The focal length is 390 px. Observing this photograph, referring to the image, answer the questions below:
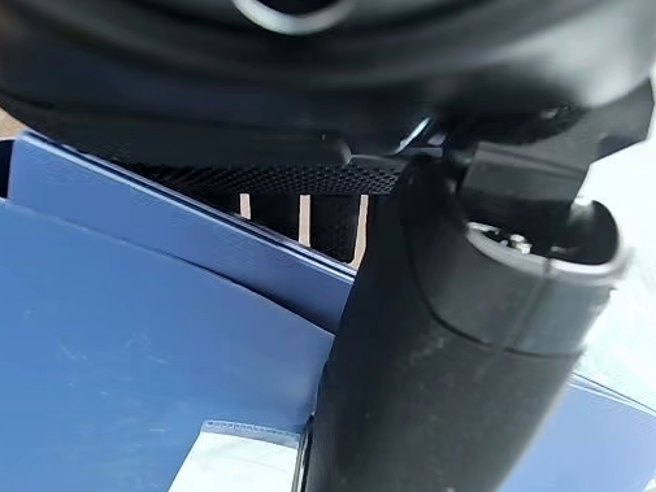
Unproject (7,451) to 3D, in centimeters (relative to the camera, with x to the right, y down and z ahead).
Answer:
(-9.4, 6.0, 11.0)

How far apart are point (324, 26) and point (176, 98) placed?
2.4cm

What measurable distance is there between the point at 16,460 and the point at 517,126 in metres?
0.153

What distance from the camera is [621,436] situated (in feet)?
0.456

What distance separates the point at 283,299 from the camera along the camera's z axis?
93 millimetres

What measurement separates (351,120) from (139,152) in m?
0.036

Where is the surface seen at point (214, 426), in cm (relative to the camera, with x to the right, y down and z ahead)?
(-3.2, 5.1, 10.9)

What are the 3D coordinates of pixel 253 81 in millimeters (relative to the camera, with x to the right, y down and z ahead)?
(-10, -23, 56)

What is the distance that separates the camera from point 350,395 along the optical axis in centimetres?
7.6

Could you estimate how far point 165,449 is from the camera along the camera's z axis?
0.113 meters

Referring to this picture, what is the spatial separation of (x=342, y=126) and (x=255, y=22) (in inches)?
0.73

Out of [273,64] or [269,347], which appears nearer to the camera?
[273,64]

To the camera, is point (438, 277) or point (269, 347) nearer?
point (438, 277)

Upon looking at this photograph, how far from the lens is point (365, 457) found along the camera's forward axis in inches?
2.94

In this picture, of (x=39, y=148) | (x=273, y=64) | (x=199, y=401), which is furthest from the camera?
(x=199, y=401)

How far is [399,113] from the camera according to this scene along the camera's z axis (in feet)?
0.198

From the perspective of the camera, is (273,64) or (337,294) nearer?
(273,64)

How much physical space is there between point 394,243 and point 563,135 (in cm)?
2.8

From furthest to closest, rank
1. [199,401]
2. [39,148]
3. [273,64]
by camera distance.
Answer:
1. [199,401]
2. [39,148]
3. [273,64]

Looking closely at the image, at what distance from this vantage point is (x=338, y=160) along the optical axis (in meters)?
0.067

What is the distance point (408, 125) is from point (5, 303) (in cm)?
10.1

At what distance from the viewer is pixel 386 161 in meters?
0.076

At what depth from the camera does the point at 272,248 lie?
89 millimetres
